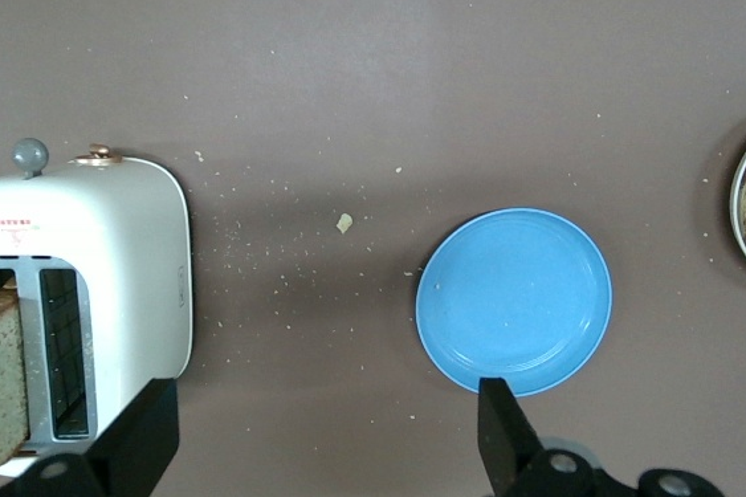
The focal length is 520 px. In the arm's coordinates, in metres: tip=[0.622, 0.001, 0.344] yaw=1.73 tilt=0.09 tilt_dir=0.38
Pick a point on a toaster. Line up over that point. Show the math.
Toaster: pixel (133, 256)
Where the gripper would land: (344, 195)
Gap right in the image: about -0.153 m
Gap up in the image: about -0.018 m
Image right, in the arm's axes = (cos(yaw), sin(yaw)) = (cos(1.73), sin(1.73)) = (-0.159, 0.987)
Image up, in the arm's axes = (-sin(yaw), cos(yaw)) = (-0.987, -0.159)
Move = gap right * image right + gap up * image up = -0.153 * (-0.159, 0.987) + (-0.018) * (-0.987, -0.159) = (0.042, -0.148) m
Target = tip + move = (0.622, 0.001) + (0.042, -0.148) = (0.664, -0.147) m
Length of the move = sqrt(0.042^2 + (-0.148)^2) = 0.154 m
Lined up already (within 0.02 m)? 0.154 >= 0.02, so no
